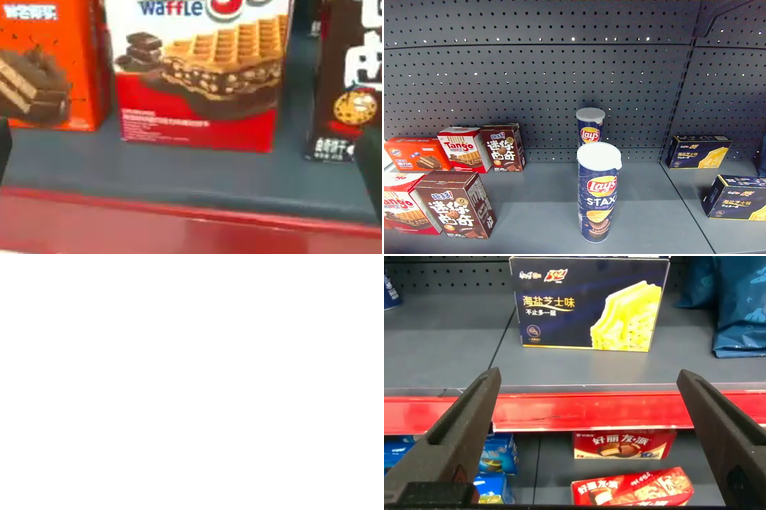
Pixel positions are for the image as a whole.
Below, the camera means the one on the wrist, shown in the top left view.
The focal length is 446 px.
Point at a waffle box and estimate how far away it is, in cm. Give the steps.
Pixel: (198, 30)
Edge pixels: (111, 33), (287, 33)
Size in the image = 287 - 111 = 176 px
Actual size: about 9.6 cm
Distance = focal length * actual size / size in the image = 446 * 9.6 / 176 = 24.3 cm
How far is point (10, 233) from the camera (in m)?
0.28
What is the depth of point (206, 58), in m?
0.25
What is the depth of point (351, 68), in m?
0.23
